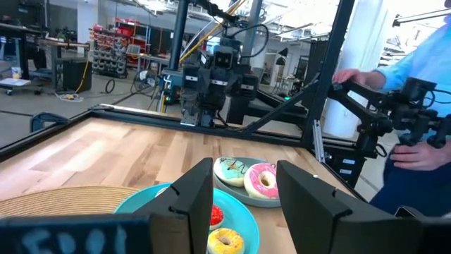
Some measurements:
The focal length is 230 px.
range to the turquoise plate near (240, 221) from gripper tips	0.23 m
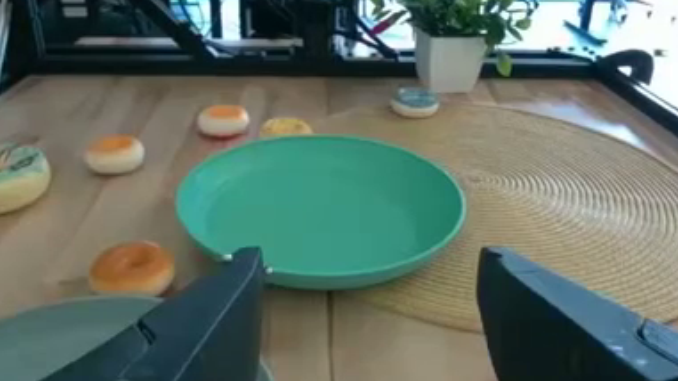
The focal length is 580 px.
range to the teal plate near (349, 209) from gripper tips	0.32 m
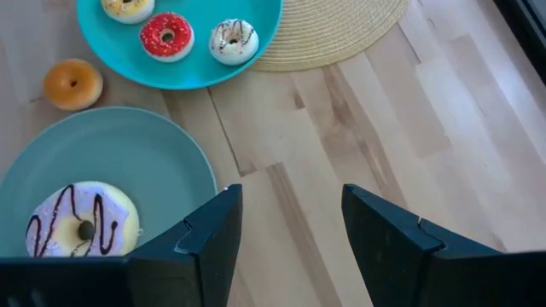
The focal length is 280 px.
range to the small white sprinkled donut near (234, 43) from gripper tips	0.21 m
